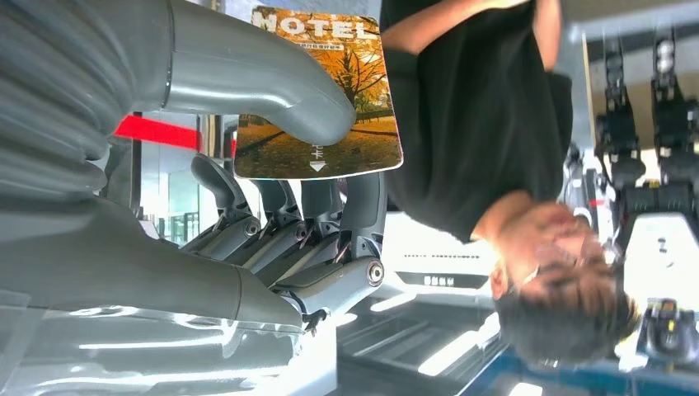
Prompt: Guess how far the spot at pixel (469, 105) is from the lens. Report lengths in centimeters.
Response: It's roughly 56.1 cm from the lens.

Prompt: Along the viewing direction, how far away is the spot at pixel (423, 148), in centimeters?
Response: The spot at pixel (423, 148) sits about 57.4 cm away.

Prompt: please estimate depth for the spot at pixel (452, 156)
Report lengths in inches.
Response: The spot at pixel (452, 156) sits about 22.4 in away.

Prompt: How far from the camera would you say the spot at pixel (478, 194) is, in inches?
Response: It's about 22.4 in away.

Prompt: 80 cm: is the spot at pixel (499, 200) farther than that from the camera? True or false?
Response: False

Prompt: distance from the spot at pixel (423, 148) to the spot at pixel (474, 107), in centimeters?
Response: My estimate is 10.0 cm.

